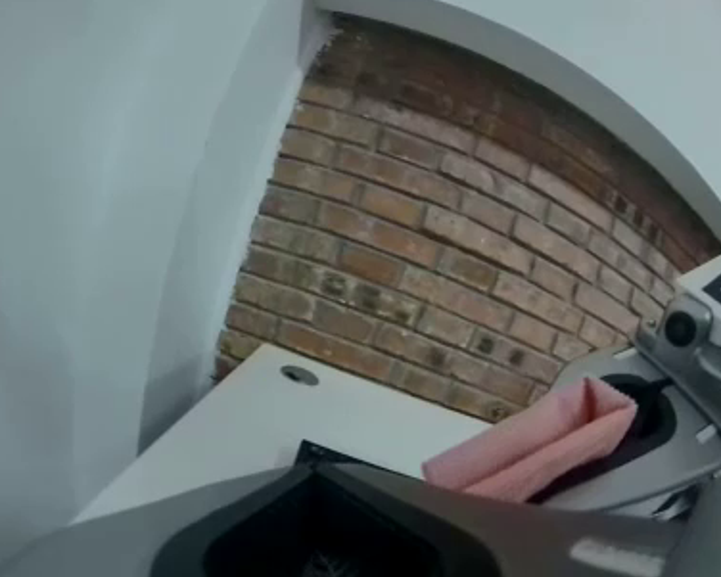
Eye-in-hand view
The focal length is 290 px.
**Question:** Depth reading at the spot at pixel x=359, y=230? Measure in meters. Leave out the unit.
**Answer:** 0.543

**Question:** Depth reading at the cloth at x=528, y=453? Measure in meters. Leave out the unit.
**Answer:** 0.086

**Question:** Depth reading at the spot at pixel x=371, y=77? Measure in meters. Leave out the unit.
**Answer:** 0.532

**Question:** Depth reading at the spot at pixel x=121, y=252? Measure in meters. Leave out the unit.
**Answer:** 0.264

**Question:** Depth reading at the spot at pixel x=148, y=234? Measure in meters. Leave out the unit.
**Answer:** 0.294

**Question:** Depth reading at the spot at pixel x=154, y=271? Measure in meters. Leave out the unit.
**Answer:** 0.319

**Question:** distance from the spot at pixel x=359, y=230 to the cloth at x=528, y=453? Measure in meters. Leave out the unit.
**Answer:** 0.488

**Question:** need distance the spot at pixel x=121, y=252 to the spot at pixel x=148, y=234
Measure in meters. Leave out the unit.
**Answer:** 0.041

